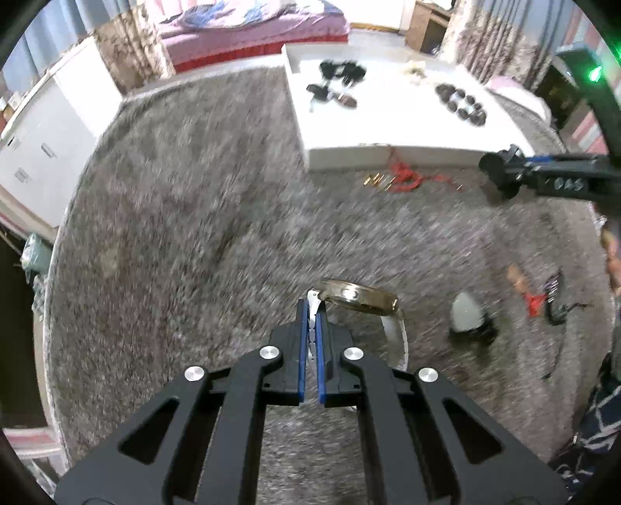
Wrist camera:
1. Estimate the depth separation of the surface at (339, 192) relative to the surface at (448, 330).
4.1 centimeters.
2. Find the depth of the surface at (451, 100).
24.7 centimeters.
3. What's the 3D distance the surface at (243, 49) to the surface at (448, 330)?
219.7 centimeters.
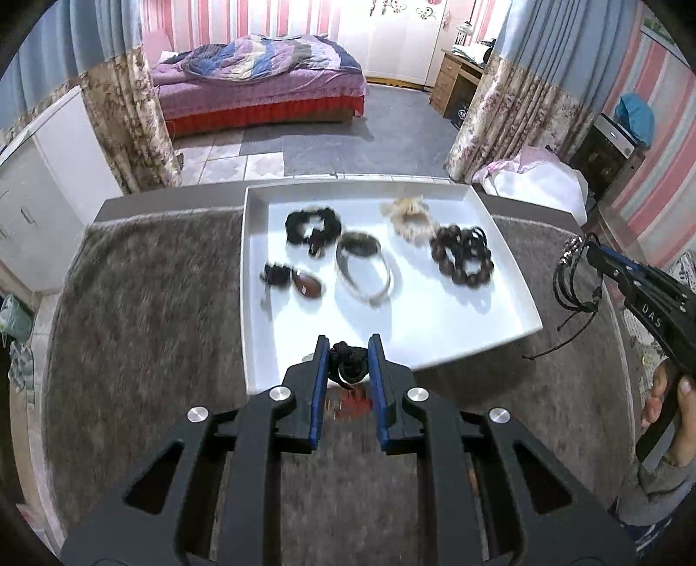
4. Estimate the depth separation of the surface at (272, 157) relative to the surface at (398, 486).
140.5 centimeters.
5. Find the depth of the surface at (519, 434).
5.6 centimeters.
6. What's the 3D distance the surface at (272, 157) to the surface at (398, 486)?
179.9 centimeters.
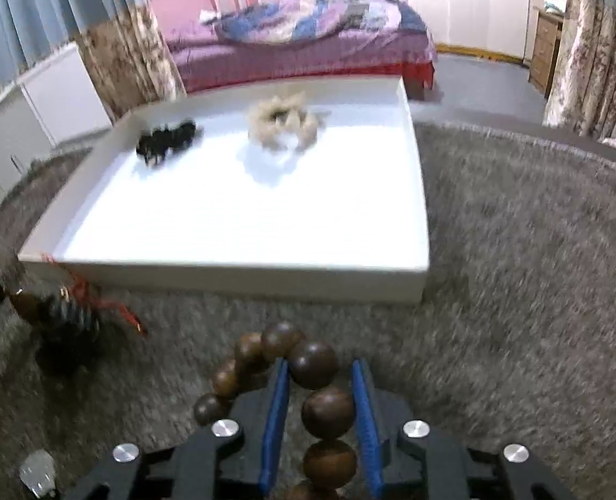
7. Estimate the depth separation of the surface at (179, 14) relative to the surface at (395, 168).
237.2 centimeters.
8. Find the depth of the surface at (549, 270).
17.5 centimeters.
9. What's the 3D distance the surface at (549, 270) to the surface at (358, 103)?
24.4 centimeters.
